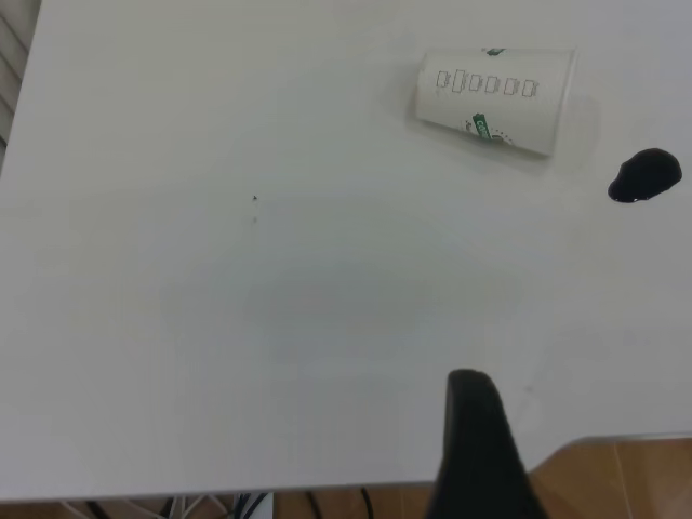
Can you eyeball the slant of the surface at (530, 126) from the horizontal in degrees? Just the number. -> 83
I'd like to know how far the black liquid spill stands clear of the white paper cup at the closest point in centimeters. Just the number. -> 5.4
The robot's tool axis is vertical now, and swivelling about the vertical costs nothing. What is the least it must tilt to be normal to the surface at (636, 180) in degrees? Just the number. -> 1
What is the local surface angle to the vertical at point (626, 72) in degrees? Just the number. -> 90
